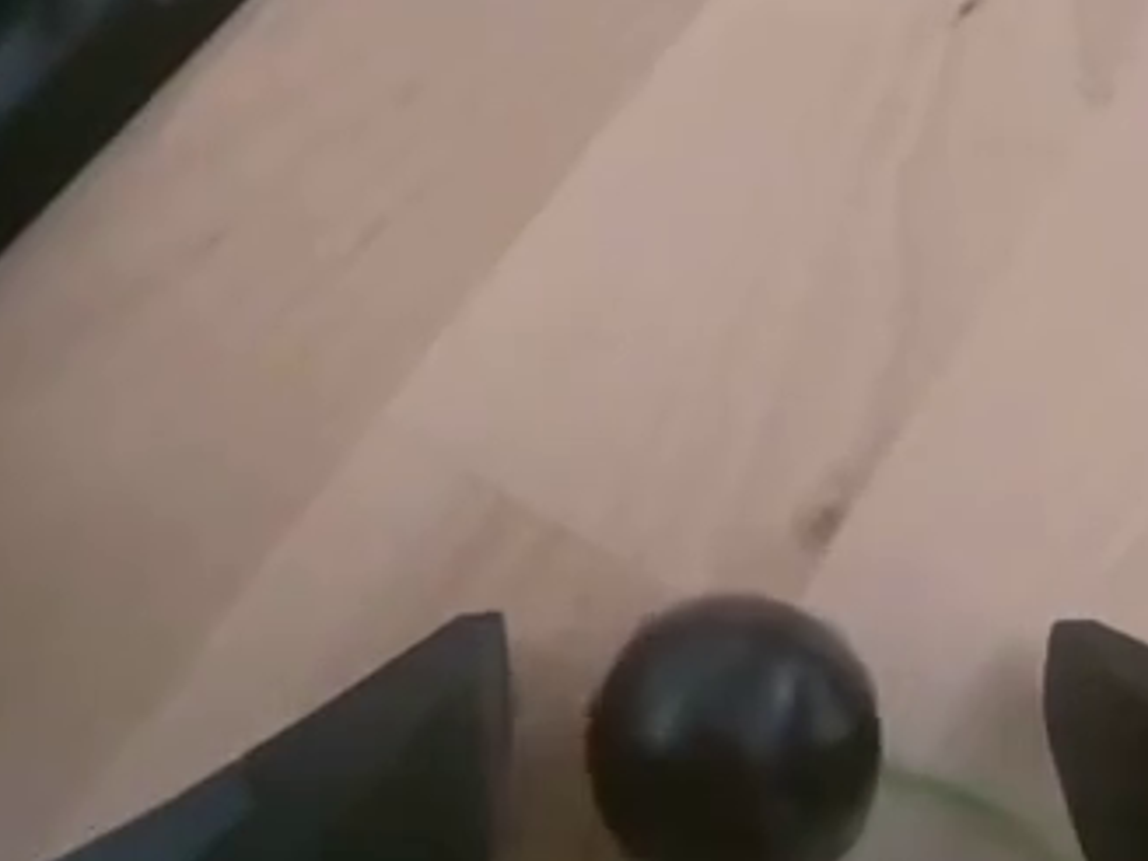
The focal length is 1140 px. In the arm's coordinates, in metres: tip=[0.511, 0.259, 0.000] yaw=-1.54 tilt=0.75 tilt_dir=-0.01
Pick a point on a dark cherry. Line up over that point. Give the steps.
Dark cherry: pixel (736, 715)
Spot straight below the gripper: (761, 695)
Gap right in the picture ≈ -0.004 m
Gap up in the picture ≈ -0.005 m
Picture right, in the arm's axes = (cos(yaw), sin(yaw)) = (cos(-1.54), sin(-1.54)) = (0.031, -1.000)
Picture up, in the arm's axes = (-sin(yaw), cos(yaw)) = (1.000, 0.031)
Move = gap right * picture right + gap up * picture up = -0.004 * (0.031, -1.000) + (-0.005) * (1.000, 0.031) = (-0.005, 0.004) m
New position = tip + move = (0.511, 0.259) + (-0.005, 0.004) = (0.506, 0.263) m
Length of the move = sqrt((-0.005)^2 + 0.004^2) = 0.006 m
Already lined up (within 0.02 m)? 0.006 < 0.02, so yes
